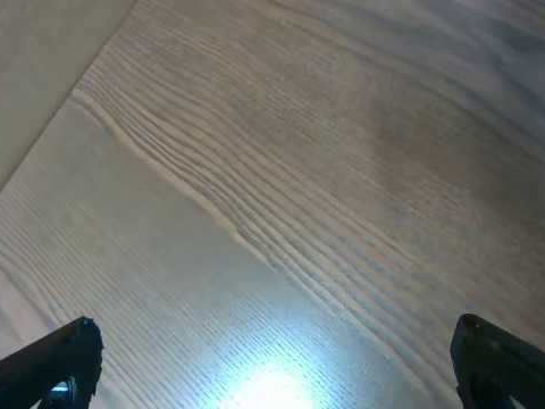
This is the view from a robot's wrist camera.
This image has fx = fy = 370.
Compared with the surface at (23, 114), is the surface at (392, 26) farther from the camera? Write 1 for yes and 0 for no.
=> 0
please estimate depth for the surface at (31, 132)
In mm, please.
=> 410 mm
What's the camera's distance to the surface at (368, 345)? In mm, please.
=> 292 mm
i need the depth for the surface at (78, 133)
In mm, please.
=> 399 mm
